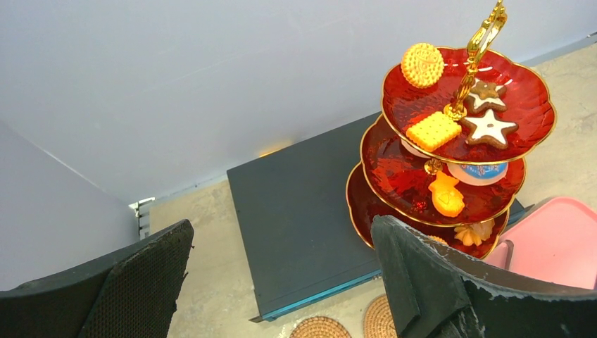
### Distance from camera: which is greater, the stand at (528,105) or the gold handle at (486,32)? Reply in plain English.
Measured from the camera, the farther of the stand at (528,105) and the gold handle at (486,32) is the stand.

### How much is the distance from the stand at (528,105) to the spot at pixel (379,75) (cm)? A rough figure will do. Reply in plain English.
The spot at pixel (379,75) lies at a distance from the stand at (528,105) of about 34 cm.

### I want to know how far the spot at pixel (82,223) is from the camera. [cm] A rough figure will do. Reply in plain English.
The estimated depth of the spot at pixel (82,223) from the camera is 51 cm.

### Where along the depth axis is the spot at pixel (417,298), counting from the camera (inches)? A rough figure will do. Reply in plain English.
The spot at pixel (417,298) is at a depth of 4 in.

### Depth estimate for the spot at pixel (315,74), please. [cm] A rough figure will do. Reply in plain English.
The z-distance from the camera to the spot at pixel (315,74) is 56 cm.

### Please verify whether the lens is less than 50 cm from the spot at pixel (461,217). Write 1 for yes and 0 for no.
1

